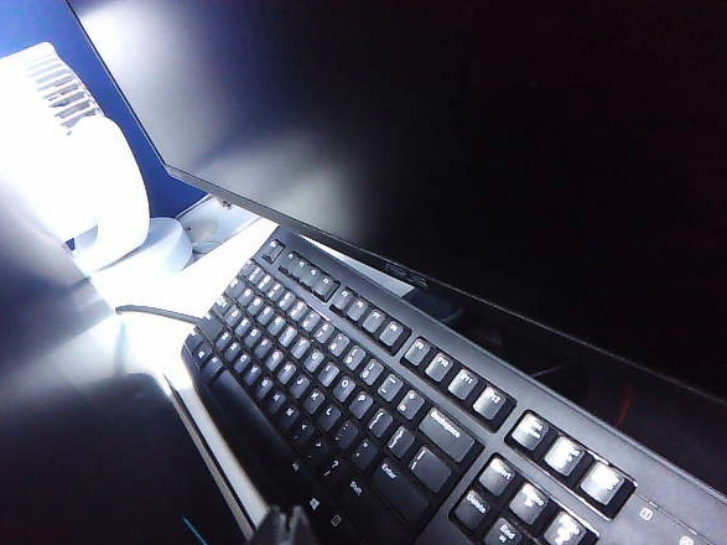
Measured against the claw, the separate black keyboard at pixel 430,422 lies right.
The lateral and vertical move bringing the gripper in line with the black monitor is 4.5 centimetres right and 2.6 centimetres up.
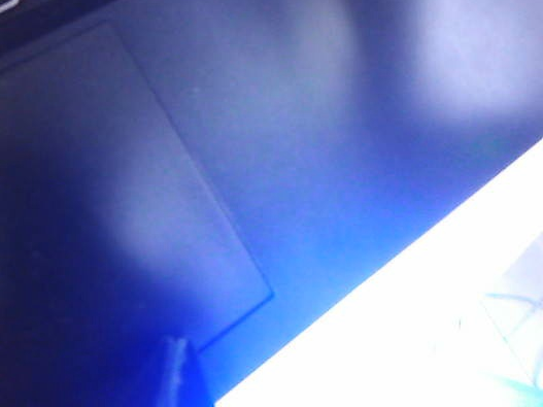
Measured against the claw, the touchpad at pixel 60,211 lies left.
